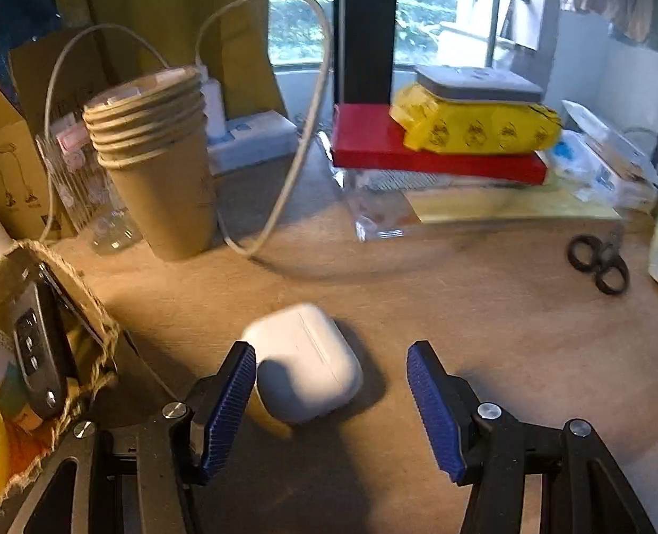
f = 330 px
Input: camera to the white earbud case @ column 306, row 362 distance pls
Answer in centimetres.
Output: Roughly 12.7cm from the viewpoint.
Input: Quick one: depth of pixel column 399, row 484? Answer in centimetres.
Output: I'd estimate 10.8cm.
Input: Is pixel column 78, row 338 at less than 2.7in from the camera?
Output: nope
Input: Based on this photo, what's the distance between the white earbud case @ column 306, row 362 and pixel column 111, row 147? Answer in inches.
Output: Around 5.6in.
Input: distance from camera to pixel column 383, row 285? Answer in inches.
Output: Maybe 7.2in.
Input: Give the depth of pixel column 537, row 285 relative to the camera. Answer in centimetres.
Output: Roughly 17.5cm.
